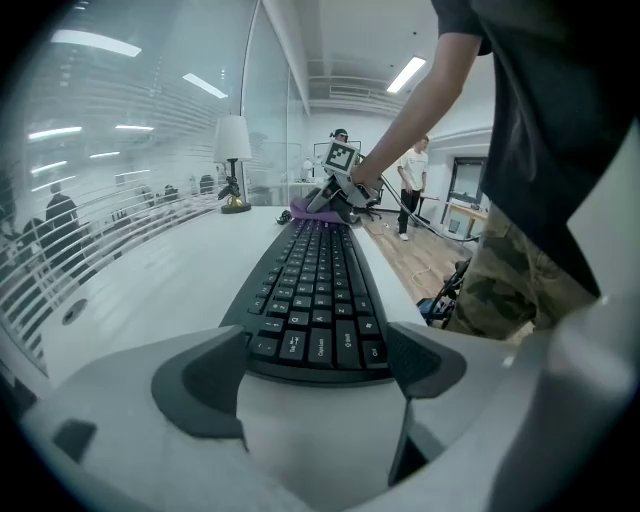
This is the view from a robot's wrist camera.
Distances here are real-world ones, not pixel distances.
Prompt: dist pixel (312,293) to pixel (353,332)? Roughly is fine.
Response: 0.06 m.

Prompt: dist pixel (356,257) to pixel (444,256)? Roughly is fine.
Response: 2.47 m.

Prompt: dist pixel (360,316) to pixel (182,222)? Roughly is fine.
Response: 0.64 m.

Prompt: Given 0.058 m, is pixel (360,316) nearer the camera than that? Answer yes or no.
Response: No.

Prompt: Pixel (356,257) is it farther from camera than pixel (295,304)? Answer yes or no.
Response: Yes.

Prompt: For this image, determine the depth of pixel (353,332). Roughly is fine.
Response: 0.11 m.

